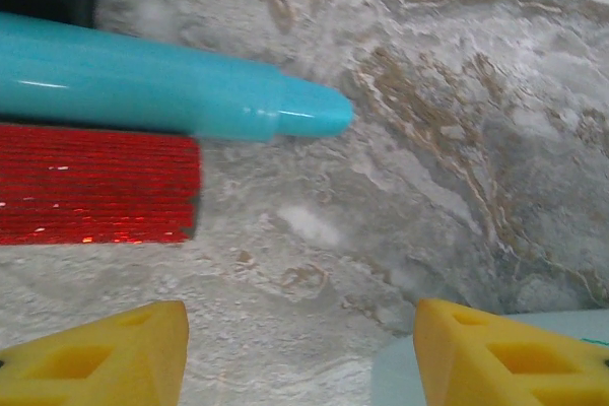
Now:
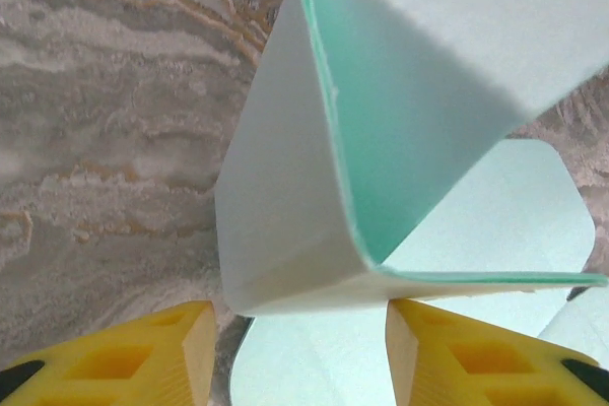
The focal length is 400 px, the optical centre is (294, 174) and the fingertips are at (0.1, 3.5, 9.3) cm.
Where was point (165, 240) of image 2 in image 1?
[384, 332]
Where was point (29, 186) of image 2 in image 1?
[335, 257]
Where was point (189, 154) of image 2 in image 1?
[423, 282]
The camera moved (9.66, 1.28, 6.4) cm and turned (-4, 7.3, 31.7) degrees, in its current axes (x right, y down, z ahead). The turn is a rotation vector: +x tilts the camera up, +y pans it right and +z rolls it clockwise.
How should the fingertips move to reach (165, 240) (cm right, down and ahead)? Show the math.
Same point in image 1: (384, 332)
Lens distortion: small
Corrected for the turn = (384, 332) rotated by (4, -7.3, -31.7) degrees = (391, 244)
Parallax in x = 391 - 165 = 226 px
Pixels from centre = 391 - 294 = 97 px
Depth = (focal length · move right - pixels from centre · move ahead) / parallax = (400 · 9.66 - 97 · 6.4) / 226 = (3864 - 620.8) / 226 = 3243.2 / 226 = 14.4 cm
Right of the camera = (x - centre x) · depth / focal length = (165 - 294) · 14.4 / 400 = -4.6 cm
Down from the camera = (y - centre y) · depth / focal length = (240 - 174) · 14.4 / 400 = 2.4 cm
Offset = (right, down, depth) - fingertips = (-4.6, 2.4, 14.4) - (0.1, 3.5, 9.3) = (-4.7, -1.1, 5.1) cm
Is that point where the fingertips would close? no
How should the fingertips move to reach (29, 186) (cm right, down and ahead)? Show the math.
Same point in image 1: (335, 257)
Lens distortion: small
Corrected for the turn = (335, 257) rotated by (4, -7.3, -31.7) degrees = (315, 209)
Parallax in x = 315 - 29 = 286 px
Pixels from centre = 315 - 294 = 21 px
Depth = (focal length · move right - pixels from centre · move ahead) / parallax = (400 · 9.66 - 21 · 6.4) / 286 = (3864 - 134.4) / 286 = 3729.6 / 286 = 13.0 cm
Right of the camera = (x - centre x) · depth / focal length = (29 - 294) · 13.0 / 400 = -8.6 cm
Down from the camera = (y - centre y) · depth / focal length = (186 - 174) · 13.0 / 400 = 0.4 cm
Offset = (right, down, depth) - fingertips = (-8.6, 0.4, 13.0) - (0.1, 3.5, 9.3) = (-8.7, -3.1, 3.7) cm
Is that point where the fingertips would close? no
